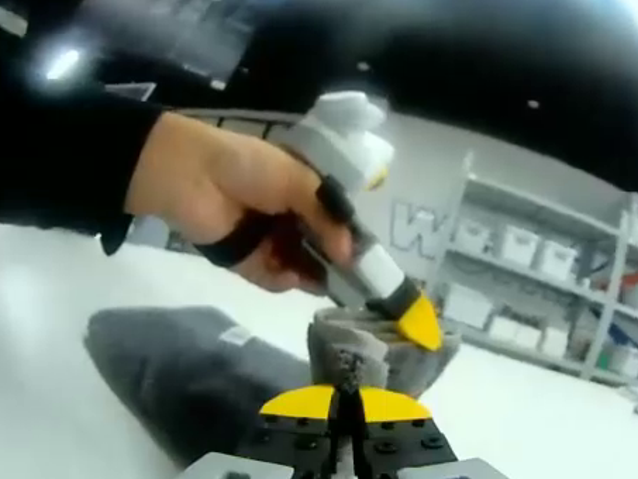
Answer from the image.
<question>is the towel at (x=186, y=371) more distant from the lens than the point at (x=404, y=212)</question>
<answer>nope</answer>
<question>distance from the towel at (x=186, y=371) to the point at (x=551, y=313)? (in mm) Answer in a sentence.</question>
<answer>The direct distance between the towel at (x=186, y=371) and the point at (x=551, y=313) works out to 2953 millimeters.</answer>
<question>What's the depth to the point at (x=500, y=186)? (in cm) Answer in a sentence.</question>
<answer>The depth of the point at (x=500, y=186) is 190.8 centimeters.</answer>
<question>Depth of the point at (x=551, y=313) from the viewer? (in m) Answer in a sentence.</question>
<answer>In camera coordinates, the point at (x=551, y=313) has a depth of 2.069 meters.</answer>
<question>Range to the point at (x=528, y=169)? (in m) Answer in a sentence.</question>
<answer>In this image, the depth of the point at (x=528, y=169) is roughly 2.369 meters.</answer>
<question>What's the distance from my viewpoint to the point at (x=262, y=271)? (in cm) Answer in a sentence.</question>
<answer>In this image, the depth of the point at (x=262, y=271) is roughly 20.7 centimeters.</answer>
